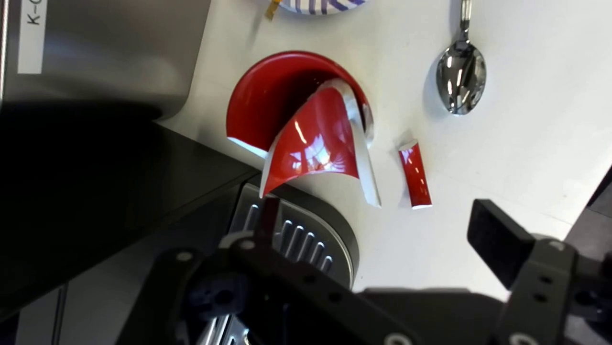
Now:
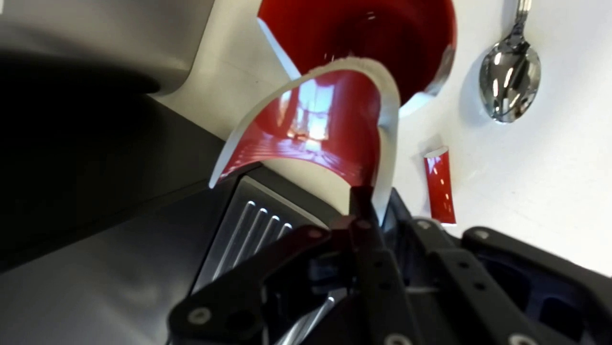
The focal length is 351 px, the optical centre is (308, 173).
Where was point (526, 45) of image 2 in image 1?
[470, 49]
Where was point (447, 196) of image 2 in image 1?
[422, 181]
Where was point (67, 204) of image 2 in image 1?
[110, 220]
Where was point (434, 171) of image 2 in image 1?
[409, 161]
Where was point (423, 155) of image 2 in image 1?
[398, 148]
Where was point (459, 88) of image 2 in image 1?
[422, 88]
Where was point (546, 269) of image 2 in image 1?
on the gripper
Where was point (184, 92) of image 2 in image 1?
[183, 114]
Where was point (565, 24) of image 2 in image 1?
[501, 28]
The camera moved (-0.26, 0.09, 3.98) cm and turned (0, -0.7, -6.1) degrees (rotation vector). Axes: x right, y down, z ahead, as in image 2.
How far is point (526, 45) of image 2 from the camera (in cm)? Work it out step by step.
Match in image 1: (470, 49)
Lens distortion: small
Without the rotation = (470, 49) rotated by (0, 0.7, 6.1) degrees = (488, 67)
Shift in x = 488 − 526 = -38 px
Pixels from centre = 488 − 308 = 180 px
Depth = (focal length × move right − pixels from centre × move ahead) ÷ shift = (351 × (-0.26) − 180 × 3.98) ÷ (-38) = (-91.26 − 716.4) ÷ (-38) = -807.66 ÷ (-38) = 21.3 cm
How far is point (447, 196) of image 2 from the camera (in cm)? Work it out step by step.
Match in image 1: (422, 181)
Lens distortion: small
Without the rotation = (422, 181) rotated by (0, 0.7, 6.1) degrees = (425, 193)
Shift in x = 425 − 447 = -22 px
Pixels from centre = 425 − 308 = 117 px
Depth = (focal length × move right − pixels from centre × move ahead) ÷ shift = (351 × (-0.26) − 117 × 3.98) ÷ (-22) = (-91.26 − 465.66) ÷ (-22) = -556.92 ÷ (-22) = 25.3 cm
